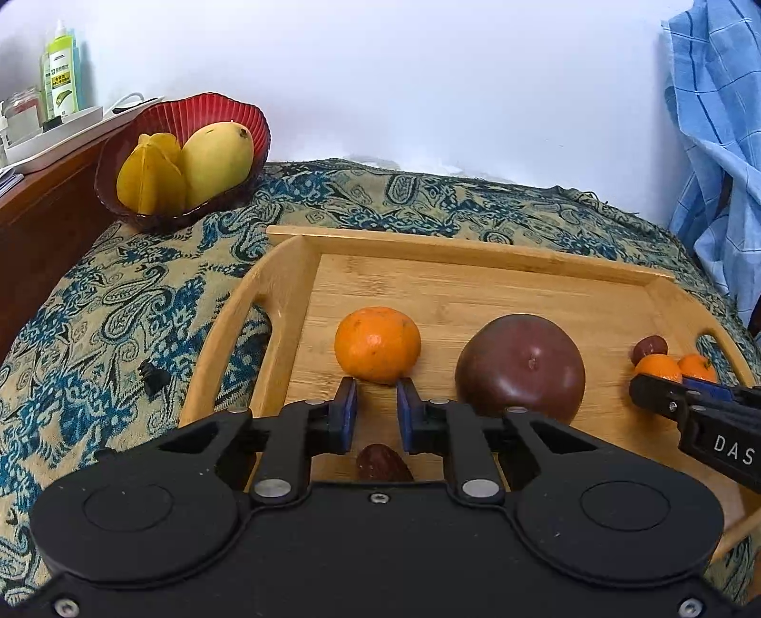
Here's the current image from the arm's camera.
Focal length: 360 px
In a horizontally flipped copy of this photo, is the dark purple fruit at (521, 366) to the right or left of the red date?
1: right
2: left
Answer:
2: left
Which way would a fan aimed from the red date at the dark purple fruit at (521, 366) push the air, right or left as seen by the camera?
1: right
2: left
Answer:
1: right
